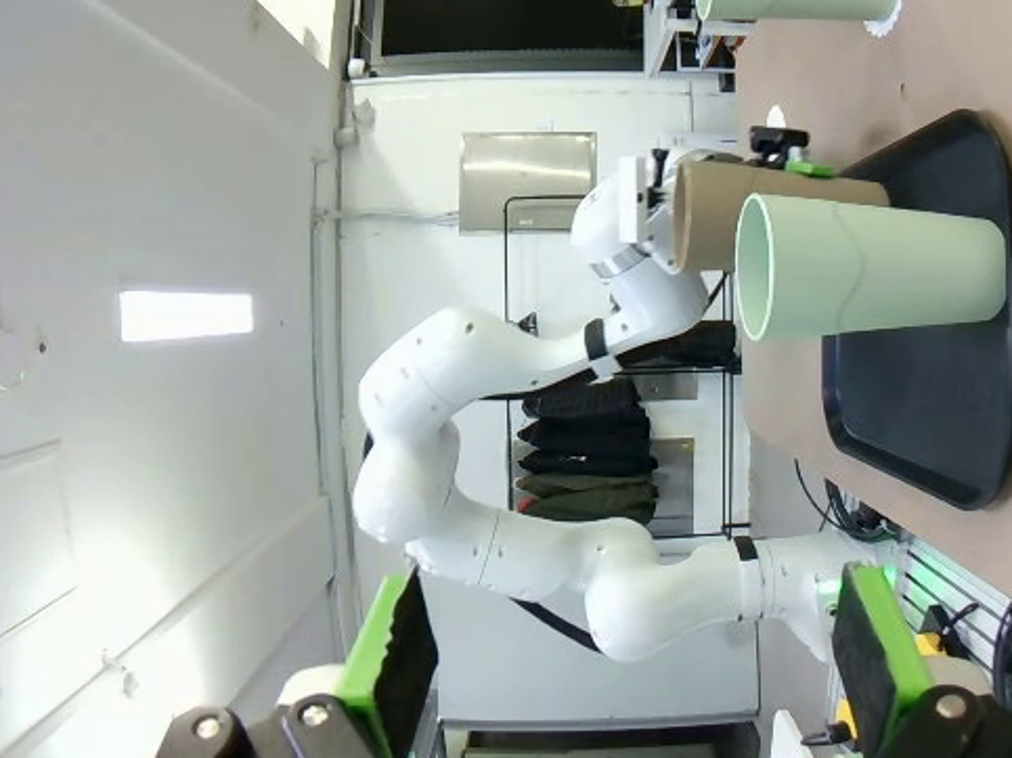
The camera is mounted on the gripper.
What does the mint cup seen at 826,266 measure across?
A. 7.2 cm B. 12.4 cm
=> A
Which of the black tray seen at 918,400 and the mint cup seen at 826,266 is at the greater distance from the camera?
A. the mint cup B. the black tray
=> B
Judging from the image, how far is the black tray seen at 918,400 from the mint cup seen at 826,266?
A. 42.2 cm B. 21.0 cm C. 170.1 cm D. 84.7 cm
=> B
